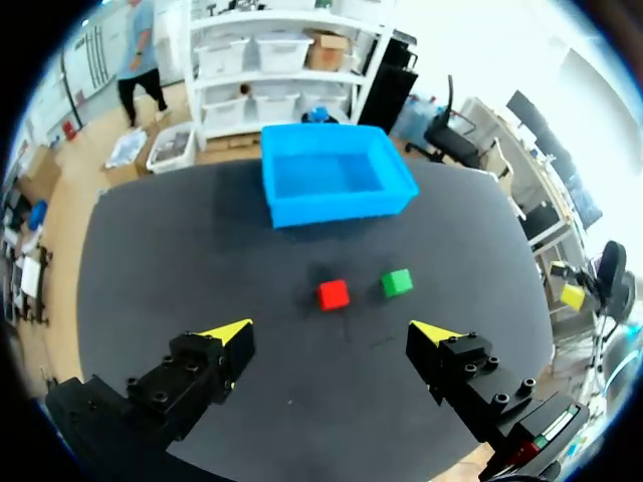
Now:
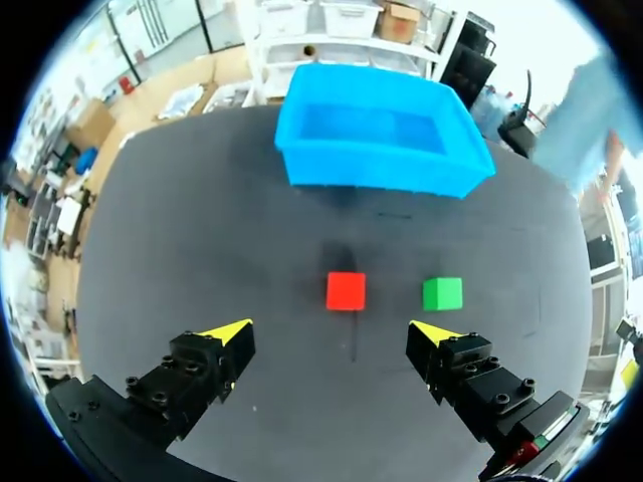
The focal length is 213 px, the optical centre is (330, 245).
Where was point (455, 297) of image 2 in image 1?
[406, 283]
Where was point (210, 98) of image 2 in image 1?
[153, 144]
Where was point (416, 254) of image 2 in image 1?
[373, 261]
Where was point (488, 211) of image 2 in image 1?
[420, 217]
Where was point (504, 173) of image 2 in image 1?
[429, 183]
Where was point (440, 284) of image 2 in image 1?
[394, 276]
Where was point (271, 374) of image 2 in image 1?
[297, 370]
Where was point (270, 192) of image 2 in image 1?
[259, 236]
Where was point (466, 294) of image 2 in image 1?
[415, 279]
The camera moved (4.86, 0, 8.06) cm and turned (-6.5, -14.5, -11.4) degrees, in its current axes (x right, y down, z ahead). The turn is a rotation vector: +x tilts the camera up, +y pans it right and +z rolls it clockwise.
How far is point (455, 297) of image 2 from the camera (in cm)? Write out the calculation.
In image 1: (406, 283)
Lens distortion: too large to triangulate
Estimated depth ≈ 17.2 cm
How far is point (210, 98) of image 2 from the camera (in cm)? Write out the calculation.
In image 1: (153, 144)
Lens distortion: too large to triangulate
Estimated depth ≈ 102.9 cm
